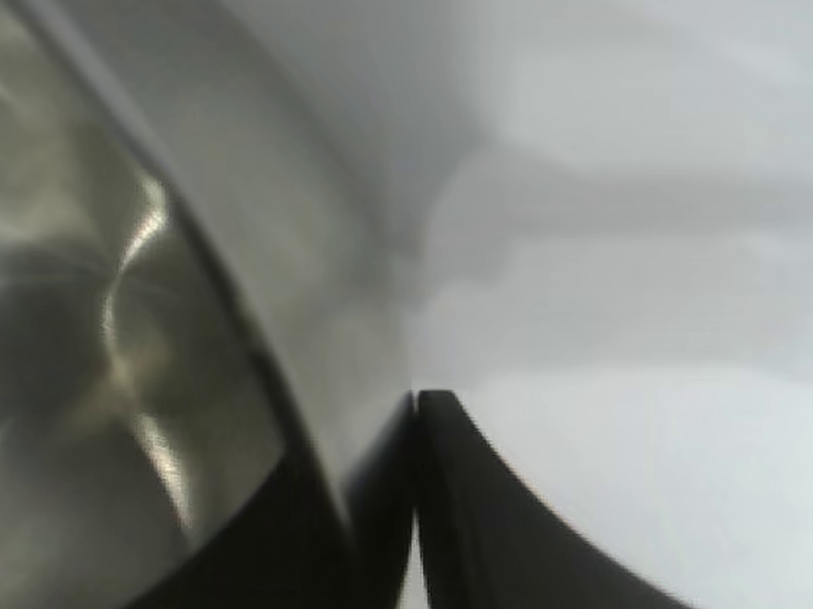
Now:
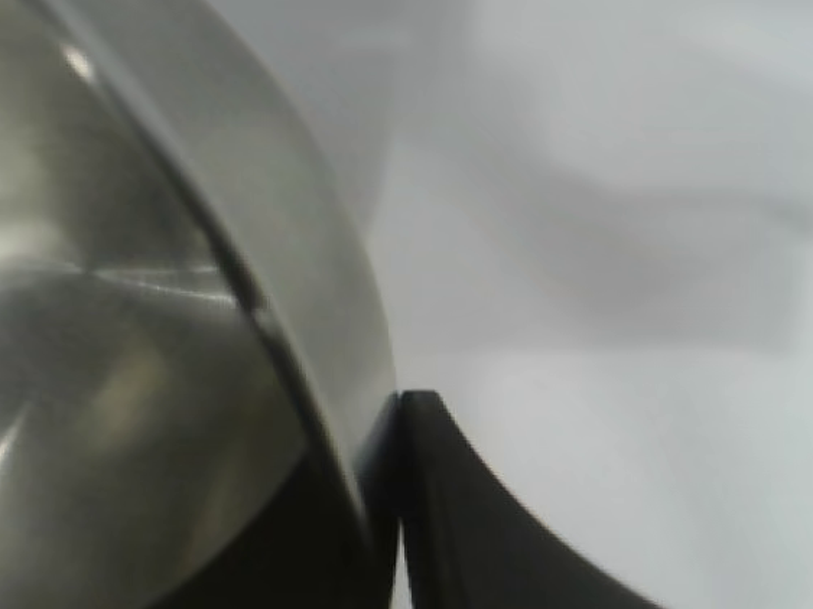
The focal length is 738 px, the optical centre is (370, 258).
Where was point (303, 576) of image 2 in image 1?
on the gripper
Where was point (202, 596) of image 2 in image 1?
on the gripper
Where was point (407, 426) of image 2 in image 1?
on the gripper
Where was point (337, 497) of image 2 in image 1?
on the gripper
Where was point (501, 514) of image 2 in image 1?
on the gripper
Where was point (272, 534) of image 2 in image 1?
on the gripper
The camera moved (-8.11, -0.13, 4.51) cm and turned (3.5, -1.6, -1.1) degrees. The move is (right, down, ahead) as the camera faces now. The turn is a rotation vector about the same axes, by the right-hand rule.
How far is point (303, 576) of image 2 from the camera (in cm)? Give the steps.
In image 1: it moves with the camera, so can't triangulate
Estimated depth ≈ 6.9 cm
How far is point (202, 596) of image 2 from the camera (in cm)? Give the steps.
In image 1: it moves with the camera, so can't triangulate
Estimated depth ≈ 6.6 cm
